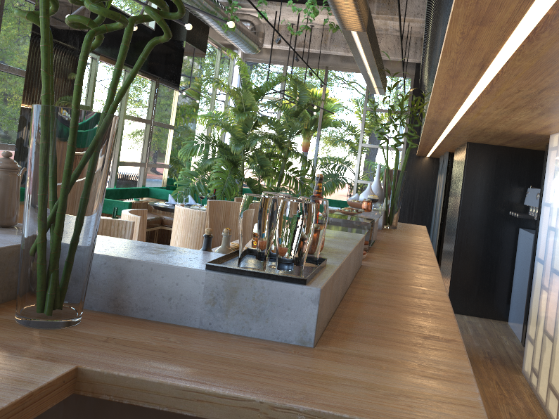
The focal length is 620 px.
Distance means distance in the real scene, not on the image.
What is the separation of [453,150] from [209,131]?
567cm

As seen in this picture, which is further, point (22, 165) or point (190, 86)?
point (190, 86)

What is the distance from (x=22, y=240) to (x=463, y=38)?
61.2 inches

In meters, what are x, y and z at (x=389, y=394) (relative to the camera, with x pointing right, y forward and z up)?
(0.23, 1.34, -0.39)

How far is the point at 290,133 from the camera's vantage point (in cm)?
1042

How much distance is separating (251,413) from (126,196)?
8.52m

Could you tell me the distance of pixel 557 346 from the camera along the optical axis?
426 cm

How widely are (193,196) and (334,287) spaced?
27.0 feet

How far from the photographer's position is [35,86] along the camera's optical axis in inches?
254

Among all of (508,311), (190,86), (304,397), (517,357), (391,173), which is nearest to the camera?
(304,397)

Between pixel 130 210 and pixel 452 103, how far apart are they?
2.12 metres

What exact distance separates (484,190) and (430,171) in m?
6.15

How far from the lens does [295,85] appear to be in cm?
1043

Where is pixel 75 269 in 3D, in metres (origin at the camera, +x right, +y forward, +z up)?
(-0.48, 1.53, -0.14)

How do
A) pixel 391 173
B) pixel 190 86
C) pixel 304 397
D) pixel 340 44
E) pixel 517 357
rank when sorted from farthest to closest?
pixel 340 44, pixel 190 86, pixel 517 357, pixel 391 173, pixel 304 397

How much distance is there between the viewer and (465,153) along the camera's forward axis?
7.32 m

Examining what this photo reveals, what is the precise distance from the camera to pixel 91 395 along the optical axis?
1310 mm

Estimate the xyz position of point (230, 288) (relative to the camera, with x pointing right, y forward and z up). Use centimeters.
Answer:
(-12, 166, -20)

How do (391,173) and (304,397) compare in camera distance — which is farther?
(391,173)

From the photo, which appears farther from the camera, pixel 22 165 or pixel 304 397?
pixel 22 165

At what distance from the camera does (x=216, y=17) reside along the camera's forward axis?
5.36 meters

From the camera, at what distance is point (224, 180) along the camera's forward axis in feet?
32.2

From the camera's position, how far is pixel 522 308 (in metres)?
6.41
